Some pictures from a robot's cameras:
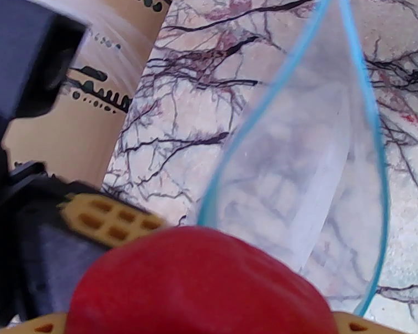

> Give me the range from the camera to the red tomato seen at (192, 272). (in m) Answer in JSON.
{"estimate_m": 0.075}
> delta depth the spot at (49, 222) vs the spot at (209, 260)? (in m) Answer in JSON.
{"estimate_m": 0.045}
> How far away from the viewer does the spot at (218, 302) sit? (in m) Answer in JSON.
{"estimate_m": 0.070}
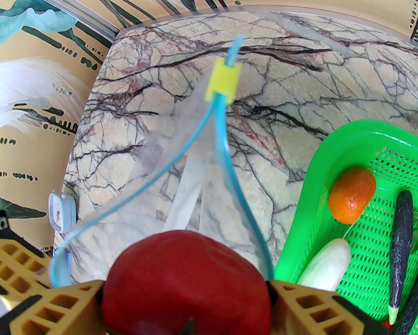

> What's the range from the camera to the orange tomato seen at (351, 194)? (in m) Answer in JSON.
{"estimate_m": 0.157}
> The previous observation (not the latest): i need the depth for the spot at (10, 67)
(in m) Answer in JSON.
{"estimate_m": 0.111}
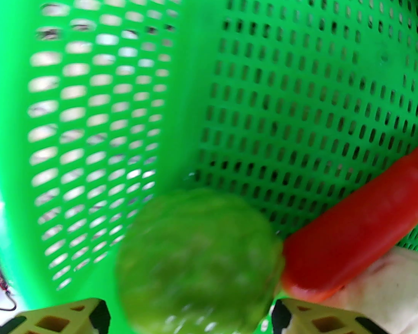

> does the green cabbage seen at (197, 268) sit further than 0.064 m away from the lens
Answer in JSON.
{"estimate": true}
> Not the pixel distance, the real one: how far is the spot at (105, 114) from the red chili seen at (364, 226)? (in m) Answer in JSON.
{"estimate_m": 0.119}
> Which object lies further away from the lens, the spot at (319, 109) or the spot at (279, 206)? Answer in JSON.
{"estimate": "spot at (279, 206)"}
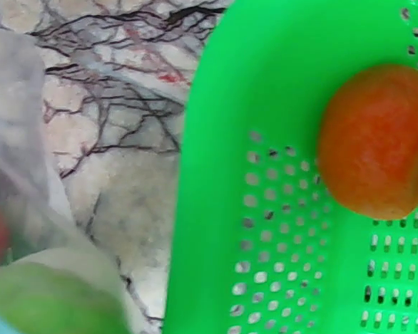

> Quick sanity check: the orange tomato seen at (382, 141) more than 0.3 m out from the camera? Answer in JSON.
{"estimate": false}
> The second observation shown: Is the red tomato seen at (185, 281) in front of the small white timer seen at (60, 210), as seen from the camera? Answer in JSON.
{"estimate": true}
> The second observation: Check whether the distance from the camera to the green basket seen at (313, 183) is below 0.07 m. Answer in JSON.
{"estimate": false}
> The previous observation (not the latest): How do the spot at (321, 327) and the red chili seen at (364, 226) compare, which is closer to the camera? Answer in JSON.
{"estimate": "spot at (321, 327)"}
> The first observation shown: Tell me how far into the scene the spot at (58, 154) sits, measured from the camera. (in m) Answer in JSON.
{"estimate_m": 0.604}
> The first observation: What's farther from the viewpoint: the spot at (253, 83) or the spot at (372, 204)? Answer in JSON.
{"estimate": "spot at (253, 83)"}
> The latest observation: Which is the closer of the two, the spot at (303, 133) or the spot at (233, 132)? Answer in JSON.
{"estimate": "spot at (233, 132)"}
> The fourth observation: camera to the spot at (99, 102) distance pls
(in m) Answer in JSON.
{"estimate_m": 0.302}
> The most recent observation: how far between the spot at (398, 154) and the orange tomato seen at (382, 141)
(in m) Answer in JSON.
{"estimate_m": 0.007}
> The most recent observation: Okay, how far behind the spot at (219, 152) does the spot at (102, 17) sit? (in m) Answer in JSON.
{"estimate_m": 0.161}
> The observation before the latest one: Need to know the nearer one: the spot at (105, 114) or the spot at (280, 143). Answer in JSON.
{"estimate": "spot at (105, 114)"}
